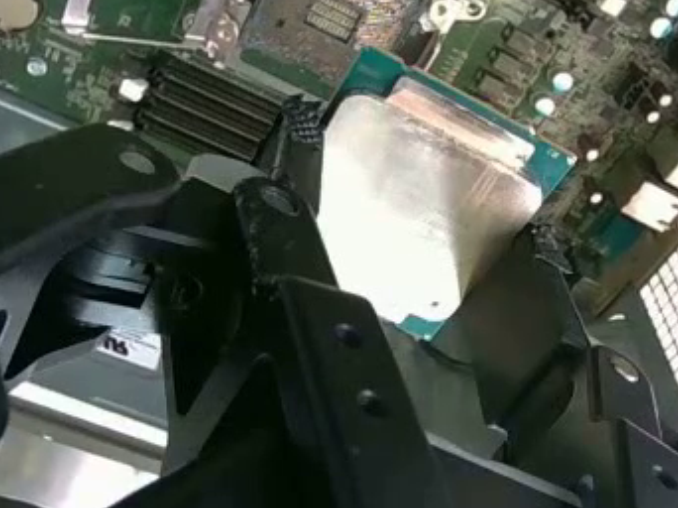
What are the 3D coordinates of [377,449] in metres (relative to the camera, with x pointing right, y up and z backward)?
(0.004, -0.018, -0.073)

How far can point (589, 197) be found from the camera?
34.0 centimetres

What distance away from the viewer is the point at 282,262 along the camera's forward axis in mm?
97

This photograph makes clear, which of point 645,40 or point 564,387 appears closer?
point 564,387

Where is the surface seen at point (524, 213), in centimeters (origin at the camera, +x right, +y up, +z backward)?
(3.5, 0.8, -14.6)

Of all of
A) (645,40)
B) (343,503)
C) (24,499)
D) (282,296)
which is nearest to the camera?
(343,503)

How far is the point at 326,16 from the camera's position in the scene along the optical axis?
0.996 ft

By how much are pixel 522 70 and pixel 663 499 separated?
251 millimetres

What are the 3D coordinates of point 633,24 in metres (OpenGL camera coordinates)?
(0.114, 0.089, -0.301)

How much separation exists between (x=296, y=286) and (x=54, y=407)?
0.160 m

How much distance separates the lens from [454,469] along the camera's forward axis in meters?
0.084

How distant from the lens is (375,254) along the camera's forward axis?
0.486 ft

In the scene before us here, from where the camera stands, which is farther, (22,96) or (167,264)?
(22,96)

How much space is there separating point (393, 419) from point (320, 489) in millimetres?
11

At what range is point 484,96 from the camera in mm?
321

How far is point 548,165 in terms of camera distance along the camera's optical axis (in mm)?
145

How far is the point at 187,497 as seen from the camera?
0.228 ft

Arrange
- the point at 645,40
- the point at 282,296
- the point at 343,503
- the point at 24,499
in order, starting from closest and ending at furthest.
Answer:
the point at 343,503 < the point at 282,296 < the point at 645,40 < the point at 24,499

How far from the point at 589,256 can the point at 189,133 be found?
0.621ft

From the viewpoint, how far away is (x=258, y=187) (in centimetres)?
11.3

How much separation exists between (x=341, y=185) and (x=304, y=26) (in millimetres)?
182

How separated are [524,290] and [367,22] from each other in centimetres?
19.1

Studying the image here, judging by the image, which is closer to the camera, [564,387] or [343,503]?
[343,503]
